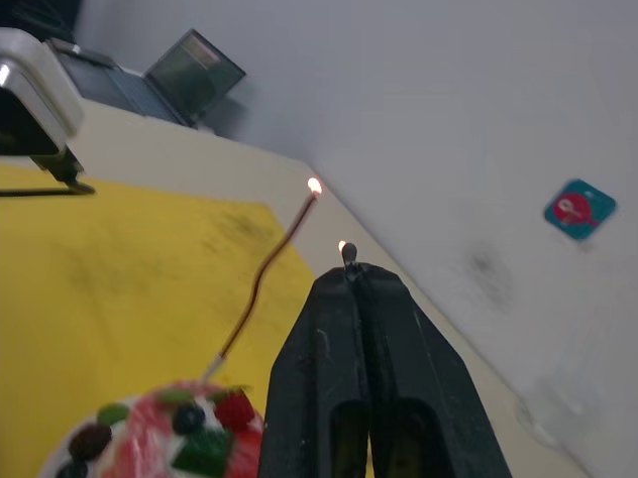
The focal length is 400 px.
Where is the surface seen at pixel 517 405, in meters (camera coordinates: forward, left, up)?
(0.561, -0.285, -0.240)

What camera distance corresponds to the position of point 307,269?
51.7 centimetres

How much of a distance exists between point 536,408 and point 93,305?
1.809ft

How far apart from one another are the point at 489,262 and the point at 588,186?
17.8cm

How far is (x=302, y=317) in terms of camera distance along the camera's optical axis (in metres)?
0.074

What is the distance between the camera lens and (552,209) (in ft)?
1.930

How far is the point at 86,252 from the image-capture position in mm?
336

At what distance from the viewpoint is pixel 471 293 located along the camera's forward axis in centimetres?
65.0

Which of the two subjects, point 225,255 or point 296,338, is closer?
point 296,338

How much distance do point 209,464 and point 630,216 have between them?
60.4 cm

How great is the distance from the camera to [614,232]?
21.08 inches

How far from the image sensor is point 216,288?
1.281 ft

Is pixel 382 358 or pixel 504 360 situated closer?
pixel 382 358

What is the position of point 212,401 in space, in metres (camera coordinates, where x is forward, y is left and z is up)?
(0.189, 0.051, -0.078)

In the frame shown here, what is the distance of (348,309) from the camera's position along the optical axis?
75 mm

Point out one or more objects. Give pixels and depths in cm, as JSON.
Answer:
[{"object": "match", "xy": [348, 254], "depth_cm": 10.9}]

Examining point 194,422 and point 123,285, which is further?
point 123,285

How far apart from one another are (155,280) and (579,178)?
584 mm
